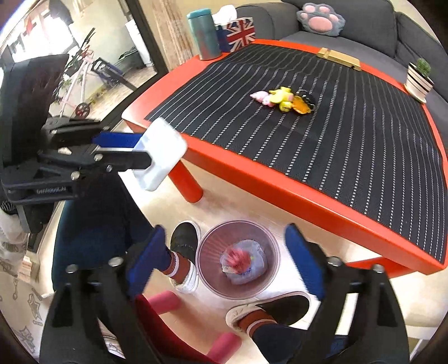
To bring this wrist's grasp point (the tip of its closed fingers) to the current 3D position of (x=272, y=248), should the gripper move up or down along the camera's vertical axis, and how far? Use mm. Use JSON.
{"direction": "down", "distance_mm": 139}

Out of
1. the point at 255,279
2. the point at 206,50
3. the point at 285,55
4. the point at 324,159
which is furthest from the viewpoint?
the point at 255,279

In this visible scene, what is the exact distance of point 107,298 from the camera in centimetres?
4.5

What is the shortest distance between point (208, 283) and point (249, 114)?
0.380 meters

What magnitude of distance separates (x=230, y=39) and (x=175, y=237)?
69.4 cm

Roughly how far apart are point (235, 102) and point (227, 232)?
0.358 metres

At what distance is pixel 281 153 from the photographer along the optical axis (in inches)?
7.53

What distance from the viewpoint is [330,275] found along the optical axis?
6.3 cm

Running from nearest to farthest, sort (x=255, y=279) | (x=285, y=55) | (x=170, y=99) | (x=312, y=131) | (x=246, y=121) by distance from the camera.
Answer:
(x=312, y=131) < (x=246, y=121) < (x=170, y=99) < (x=285, y=55) < (x=255, y=279)

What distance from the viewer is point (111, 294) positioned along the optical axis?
4.7 centimetres

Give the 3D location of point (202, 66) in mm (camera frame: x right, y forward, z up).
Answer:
(-55, 379, 304)

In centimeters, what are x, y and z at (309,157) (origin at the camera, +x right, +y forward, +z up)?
(9.9, 18.1, 2.7)

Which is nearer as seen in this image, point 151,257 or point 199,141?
point 151,257

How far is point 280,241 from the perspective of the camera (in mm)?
574

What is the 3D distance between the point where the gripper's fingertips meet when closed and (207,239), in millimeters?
336

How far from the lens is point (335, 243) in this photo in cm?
51.3

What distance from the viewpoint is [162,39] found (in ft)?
3.356

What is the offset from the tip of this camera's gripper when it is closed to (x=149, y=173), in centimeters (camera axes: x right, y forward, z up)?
(-6.5, 0.9, 4.3)

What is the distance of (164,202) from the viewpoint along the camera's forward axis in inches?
29.98

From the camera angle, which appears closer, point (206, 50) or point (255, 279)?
point (206, 50)

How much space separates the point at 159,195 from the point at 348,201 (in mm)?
778

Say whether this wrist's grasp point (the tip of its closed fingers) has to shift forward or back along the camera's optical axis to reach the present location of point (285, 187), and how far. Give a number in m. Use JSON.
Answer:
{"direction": "forward", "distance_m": 0.041}

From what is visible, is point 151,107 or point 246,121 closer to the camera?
point 246,121

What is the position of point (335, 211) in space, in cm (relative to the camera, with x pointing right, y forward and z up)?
(11.1, 14.5, -3.0)

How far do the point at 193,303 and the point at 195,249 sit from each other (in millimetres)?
219

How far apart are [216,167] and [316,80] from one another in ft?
0.820

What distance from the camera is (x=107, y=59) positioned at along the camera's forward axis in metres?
1.712
